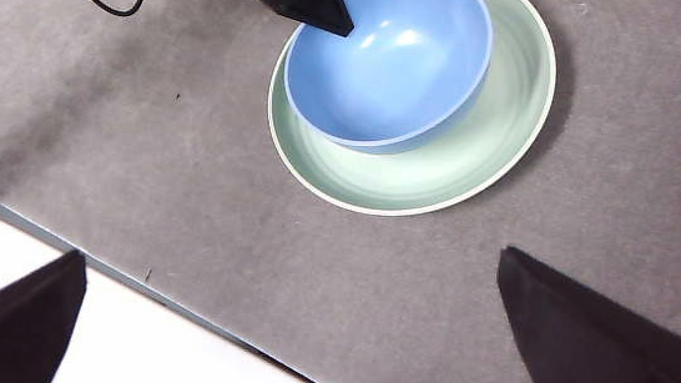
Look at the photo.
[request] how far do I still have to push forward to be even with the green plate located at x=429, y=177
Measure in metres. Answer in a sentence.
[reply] Along the gripper's pointing direction, the green plate located at x=429, y=177 lies ahead of the fingertips by 0.24 metres.
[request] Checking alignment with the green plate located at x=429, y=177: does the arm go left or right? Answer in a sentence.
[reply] The lateral correction needed for the green plate located at x=429, y=177 is to the right.
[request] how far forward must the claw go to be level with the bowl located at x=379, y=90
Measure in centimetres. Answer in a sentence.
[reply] Projected onto the approach axis, the distance from the fingertips to the bowl located at x=379, y=90 comes to 29 centimetres.
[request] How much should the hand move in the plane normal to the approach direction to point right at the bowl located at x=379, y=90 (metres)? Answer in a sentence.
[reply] To line the gripper up with the bowl located at x=379, y=90 in its own frame, it should move 0.06 metres to the right and 0.05 metres down.
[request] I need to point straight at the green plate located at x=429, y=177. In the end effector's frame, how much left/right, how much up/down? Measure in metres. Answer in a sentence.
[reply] The in-plane displacement from the gripper axis to the green plate located at x=429, y=177 amounts to 0.09 metres to the right and 0.09 metres down.
